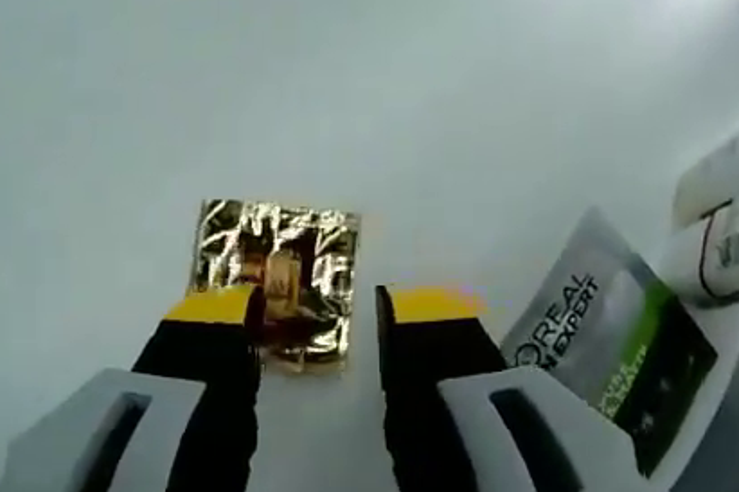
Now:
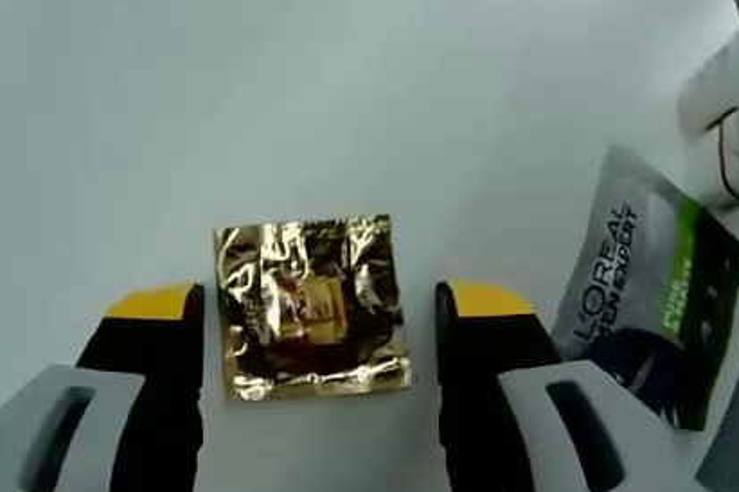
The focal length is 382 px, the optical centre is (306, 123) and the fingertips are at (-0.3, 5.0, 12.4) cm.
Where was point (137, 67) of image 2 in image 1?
[175, 47]
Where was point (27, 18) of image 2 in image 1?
out of view
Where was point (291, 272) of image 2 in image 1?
[260, 248]
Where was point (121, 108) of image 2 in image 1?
[153, 80]
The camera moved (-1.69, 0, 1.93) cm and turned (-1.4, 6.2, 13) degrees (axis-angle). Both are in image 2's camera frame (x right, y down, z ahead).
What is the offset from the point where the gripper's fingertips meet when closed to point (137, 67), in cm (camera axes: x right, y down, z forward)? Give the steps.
Match in image 1: (175, 47)
Lens distortion: too large to triangulate
Depth by eye: about 16.0 cm
Right of the camera: about -7.7 cm
Down from the camera: about -2.6 cm
Offset = (right, down, depth) - fingertips = (-7.7, -2.6, 16.0) - (-0.3, 5.0, 12.4) = (-7.4, -7.6, 3.6) cm
Between the fingers? no
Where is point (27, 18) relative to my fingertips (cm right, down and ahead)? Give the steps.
Match in image 1: out of view, so can't triangulate
Depth by eye: about 18.1 cm
Right of the camera: about -17.1 cm
Down from the camera: about -6.5 cm
Offset = (right, down, depth) - fingertips = (-17.1, -6.5, 18.1) - (-0.3, 5.0, 12.4) = (-16.8, -11.5, 5.7) cm
Between the fingers? no
